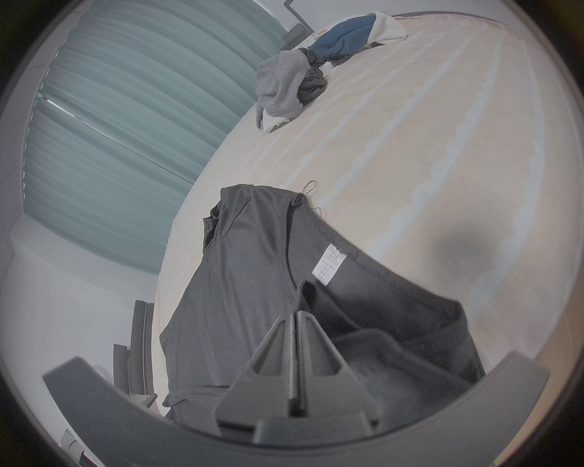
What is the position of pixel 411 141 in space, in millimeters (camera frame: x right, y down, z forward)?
(119, -92, 119)

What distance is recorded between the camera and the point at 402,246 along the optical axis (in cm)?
10.2

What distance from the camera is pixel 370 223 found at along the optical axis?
0.13 metres

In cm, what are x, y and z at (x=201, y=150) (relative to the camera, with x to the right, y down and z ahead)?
(-83.2, -77.4, 123.8)

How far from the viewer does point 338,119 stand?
0.20 m

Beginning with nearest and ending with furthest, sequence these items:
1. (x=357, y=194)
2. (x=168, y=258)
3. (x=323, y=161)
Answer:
(x=357, y=194) → (x=323, y=161) → (x=168, y=258)

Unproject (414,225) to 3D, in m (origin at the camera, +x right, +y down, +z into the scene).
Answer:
(0.093, -0.006, 0.100)

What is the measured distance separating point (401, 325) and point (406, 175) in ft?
0.39

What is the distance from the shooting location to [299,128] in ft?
0.89

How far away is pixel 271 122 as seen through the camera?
330 millimetres

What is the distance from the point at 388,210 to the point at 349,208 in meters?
0.04

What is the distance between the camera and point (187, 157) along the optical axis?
1.22 meters

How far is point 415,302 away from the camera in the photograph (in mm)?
78

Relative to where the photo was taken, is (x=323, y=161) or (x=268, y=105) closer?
(x=323, y=161)

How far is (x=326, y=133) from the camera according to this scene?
0.691ft

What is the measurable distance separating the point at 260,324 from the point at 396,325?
0.424 ft

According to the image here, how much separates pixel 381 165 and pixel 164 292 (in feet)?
2.87

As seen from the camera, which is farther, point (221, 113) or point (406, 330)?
point (221, 113)

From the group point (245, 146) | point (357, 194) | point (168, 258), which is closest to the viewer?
point (357, 194)

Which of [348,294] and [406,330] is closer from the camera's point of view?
[406,330]

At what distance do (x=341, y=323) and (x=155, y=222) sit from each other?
83.44 inches

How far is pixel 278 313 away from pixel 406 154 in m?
0.20

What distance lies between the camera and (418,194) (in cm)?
10.4
